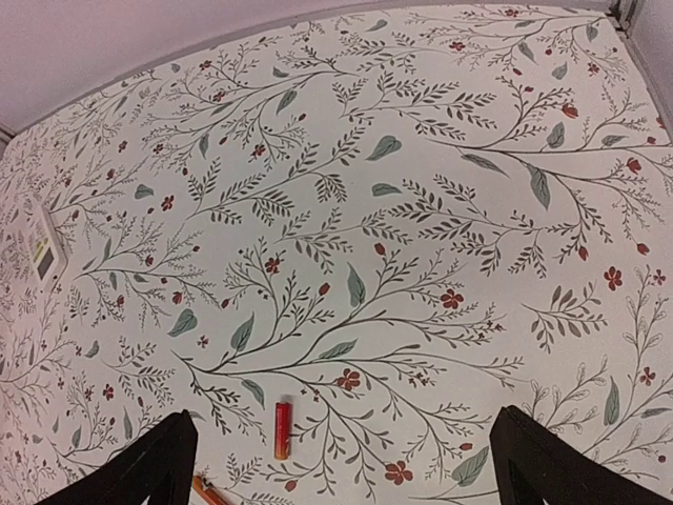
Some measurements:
Between pixel 44,208 and pixel 420,52, the one more in the foreground is pixel 420,52.
The depth of pixel 201,44 is 40.9 cm.
The depth of pixel 496,329 is 22.4 cm.
